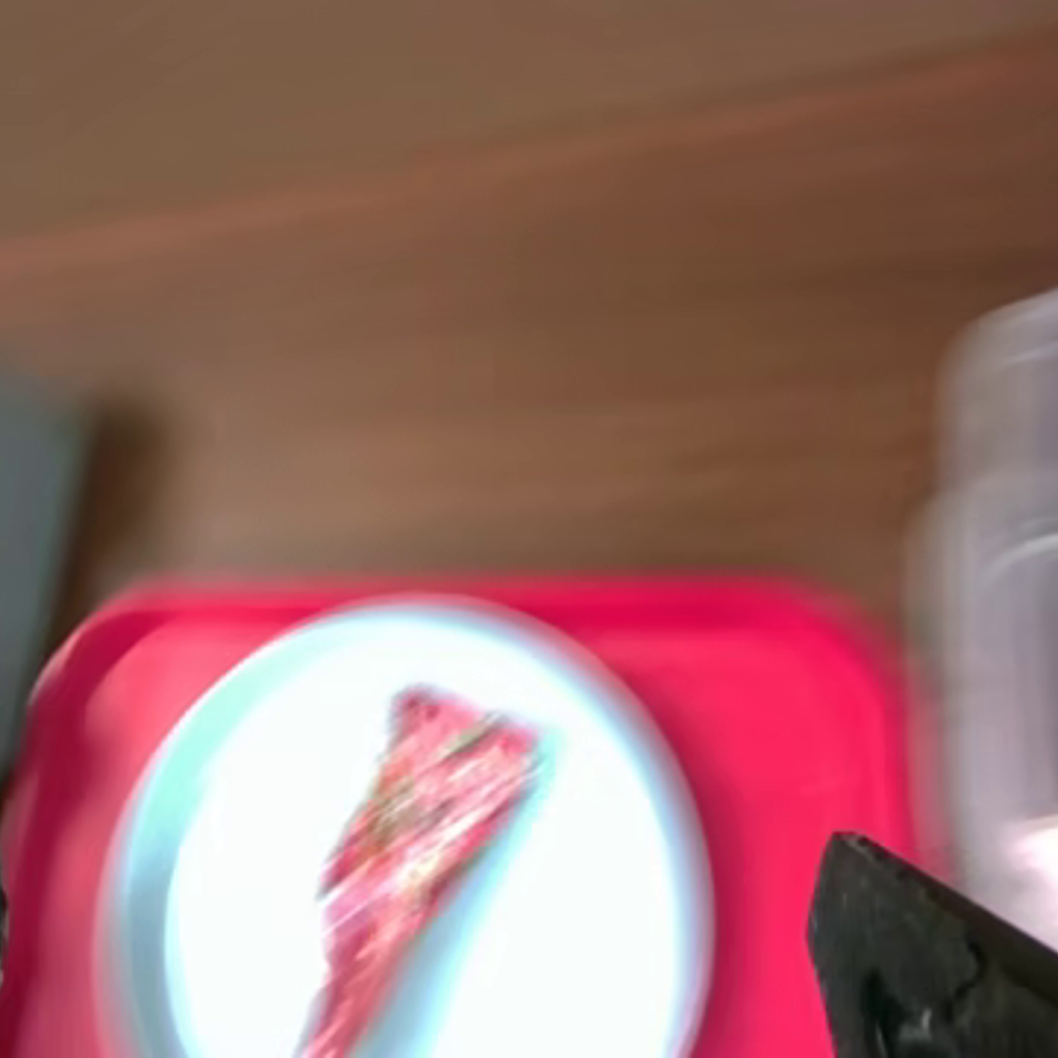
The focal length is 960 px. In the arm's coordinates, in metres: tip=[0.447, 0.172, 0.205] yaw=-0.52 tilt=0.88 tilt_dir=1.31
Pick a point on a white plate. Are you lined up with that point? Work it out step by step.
White plate: at (562, 956)
Spot straight below the gripper: (615, 919)
Offset right in the picture: about -0.016 m
Offset up in the picture: about -0.010 m
Picture right, in the arm's axes = (cos(yaw), sin(yaw)) = (cos(-0.52), sin(-0.52)) = (0.868, -0.497)
Picture up, in the arm's axes = (-sin(yaw), cos(yaw)) = (0.497, 0.868)
Move = offset right * picture right + offset up * picture up = -0.016 * (0.868, -0.497) + (-0.010) * (0.497, 0.868) = (-0.019, -0.001) m
Goal = tip + move = (0.447, 0.172) + (-0.019, -0.001) = (0.428, 0.171) m
Length of the move = sqrt((-0.019)^2 + (-0.001)^2) = 0.019 m
Lined up (within 0.02 m)? 0.019 < 0.02, so yes
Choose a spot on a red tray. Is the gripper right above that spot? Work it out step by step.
Red tray: at (771, 695)
Spot straight below the gripper: (615, 919)
Offset right in the picture: about 0.051 m
Offset up in the picture: about 0.064 m
Picture right, in the arm's axes = (cos(yaw), sin(yaw)) = (cos(-0.52), sin(-0.52)) = (0.868, -0.497)
Picture up, in the arm's axes = (-sin(yaw), cos(yaw)) = (0.497, 0.868)
Move = offset right * picture right + offset up * picture up = 0.051 * (0.868, -0.497) + 0.064 * (0.497, 0.868) = (0.076, 0.030) m
Goal = tip + move = (0.447, 0.172) + (0.076, 0.030) = (0.523, 0.202) m
Length of the move = sqrt(0.076^2 + 0.030^2) = 0.082 m
Lined up (within 0.02 m)? 0.082 >= 0.02, so no
